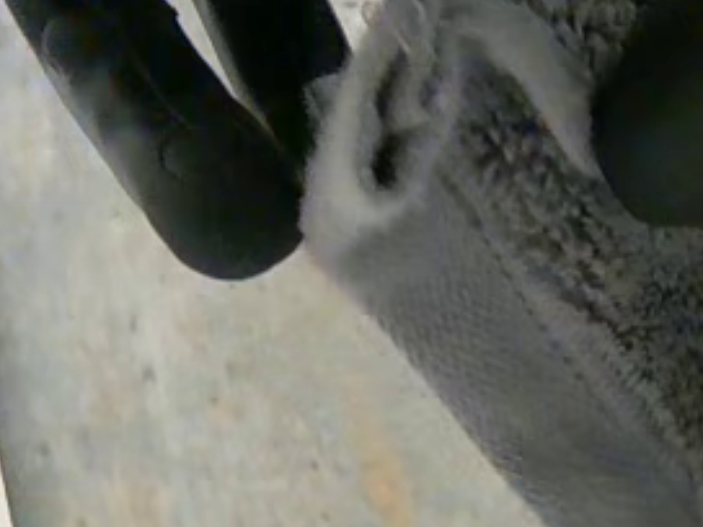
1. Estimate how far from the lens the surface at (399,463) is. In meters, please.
about 0.576 m
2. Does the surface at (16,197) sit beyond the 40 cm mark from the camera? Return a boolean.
true
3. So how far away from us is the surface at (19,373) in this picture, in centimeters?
about 67.3 cm
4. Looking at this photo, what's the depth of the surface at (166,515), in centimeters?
about 61.2 cm
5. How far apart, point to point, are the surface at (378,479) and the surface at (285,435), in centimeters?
about 6.3 cm
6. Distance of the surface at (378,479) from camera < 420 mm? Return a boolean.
false
